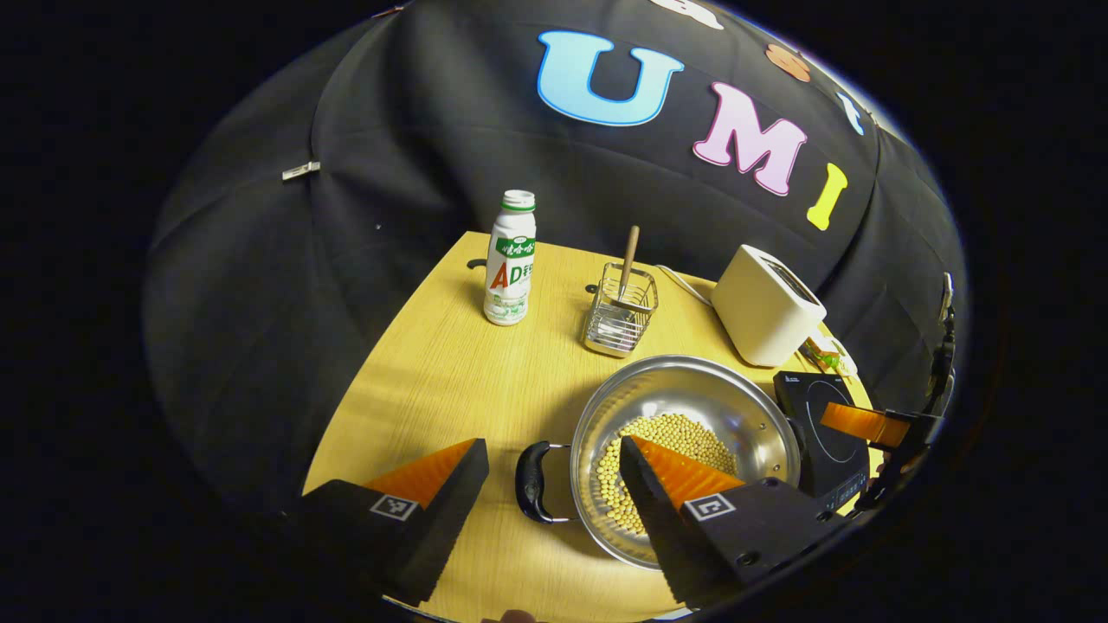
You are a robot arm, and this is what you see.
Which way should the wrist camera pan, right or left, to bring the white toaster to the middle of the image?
right

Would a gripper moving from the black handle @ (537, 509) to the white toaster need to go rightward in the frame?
yes

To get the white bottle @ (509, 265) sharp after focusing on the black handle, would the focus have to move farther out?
yes

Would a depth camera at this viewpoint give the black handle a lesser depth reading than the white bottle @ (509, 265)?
yes

